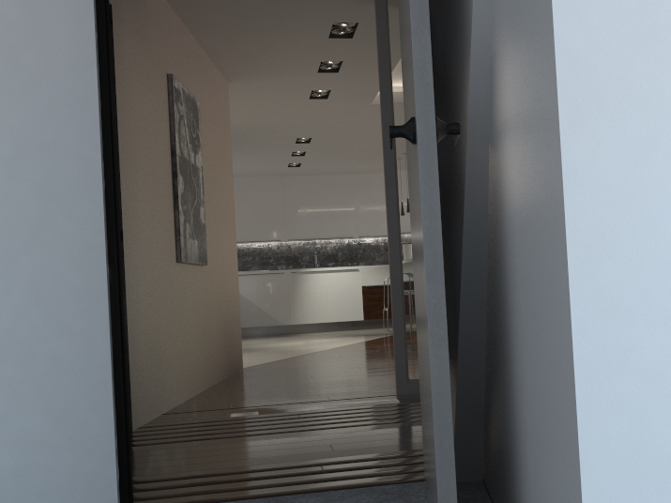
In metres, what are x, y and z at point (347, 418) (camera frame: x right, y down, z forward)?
(0.06, 0.82, 4.05)

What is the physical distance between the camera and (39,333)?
247 cm

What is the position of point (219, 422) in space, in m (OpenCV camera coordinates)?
(-0.58, 0.86, 4.19)

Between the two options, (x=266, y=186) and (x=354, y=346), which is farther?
(x=266, y=186)

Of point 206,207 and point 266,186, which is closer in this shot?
point 206,207

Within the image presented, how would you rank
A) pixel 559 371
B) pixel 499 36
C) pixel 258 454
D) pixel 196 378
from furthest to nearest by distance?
pixel 196 378
pixel 258 454
pixel 499 36
pixel 559 371

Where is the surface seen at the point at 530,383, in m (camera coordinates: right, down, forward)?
(0.36, 0.24, 1.49)

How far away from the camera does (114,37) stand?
4.22 meters

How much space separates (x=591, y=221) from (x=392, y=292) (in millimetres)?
3709

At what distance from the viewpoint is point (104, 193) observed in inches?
99.9

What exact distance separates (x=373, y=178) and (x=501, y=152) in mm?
11728

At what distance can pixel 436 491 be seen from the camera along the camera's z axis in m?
1.71

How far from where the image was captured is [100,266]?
249 cm

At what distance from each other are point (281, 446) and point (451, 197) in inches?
63.4

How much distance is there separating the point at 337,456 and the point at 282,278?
974cm

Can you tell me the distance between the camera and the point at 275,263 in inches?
532

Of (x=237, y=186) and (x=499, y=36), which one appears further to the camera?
(x=237, y=186)

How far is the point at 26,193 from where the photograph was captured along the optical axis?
8.15 feet

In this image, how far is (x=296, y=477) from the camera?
2.82 meters

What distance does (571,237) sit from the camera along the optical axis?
110 cm

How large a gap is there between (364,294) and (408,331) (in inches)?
320

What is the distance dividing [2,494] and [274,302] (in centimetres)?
1036

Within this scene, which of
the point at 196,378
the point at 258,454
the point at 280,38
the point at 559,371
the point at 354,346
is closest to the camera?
the point at 559,371
